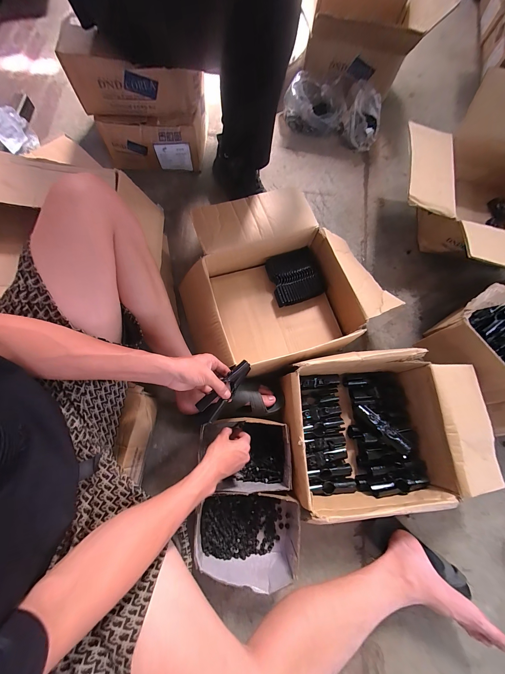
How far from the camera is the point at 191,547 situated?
0.439 metres

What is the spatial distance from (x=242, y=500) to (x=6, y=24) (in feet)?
5.720

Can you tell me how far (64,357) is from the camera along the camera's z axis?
0.341 m

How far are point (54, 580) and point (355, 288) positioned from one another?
28.08 inches

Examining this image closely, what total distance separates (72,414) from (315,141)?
1.104 m

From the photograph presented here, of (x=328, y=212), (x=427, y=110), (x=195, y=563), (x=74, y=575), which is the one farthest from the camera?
(x=427, y=110)

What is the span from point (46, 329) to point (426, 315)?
2.972 feet

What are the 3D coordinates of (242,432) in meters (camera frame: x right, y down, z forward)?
(-0.024, 0.214, 0.544)

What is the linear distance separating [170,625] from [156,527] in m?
0.135

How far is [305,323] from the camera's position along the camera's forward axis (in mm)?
689

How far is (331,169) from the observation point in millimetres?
917

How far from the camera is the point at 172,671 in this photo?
297mm

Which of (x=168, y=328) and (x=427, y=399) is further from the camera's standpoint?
(x=427, y=399)

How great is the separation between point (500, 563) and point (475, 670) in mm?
212

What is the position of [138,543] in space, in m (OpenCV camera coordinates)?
(-0.156, 0.283, 0.321)

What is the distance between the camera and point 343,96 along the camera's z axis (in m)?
0.969

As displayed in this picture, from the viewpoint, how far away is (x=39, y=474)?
29.1 centimetres

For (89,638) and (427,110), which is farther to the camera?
(427,110)

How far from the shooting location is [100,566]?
0.287 meters

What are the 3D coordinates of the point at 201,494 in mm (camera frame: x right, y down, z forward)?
(-88, 270, 411)

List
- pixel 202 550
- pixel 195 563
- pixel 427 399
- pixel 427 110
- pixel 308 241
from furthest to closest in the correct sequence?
pixel 427 110 > pixel 308 241 > pixel 427 399 > pixel 202 550 > pixel 195 563

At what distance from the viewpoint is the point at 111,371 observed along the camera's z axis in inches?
14.98
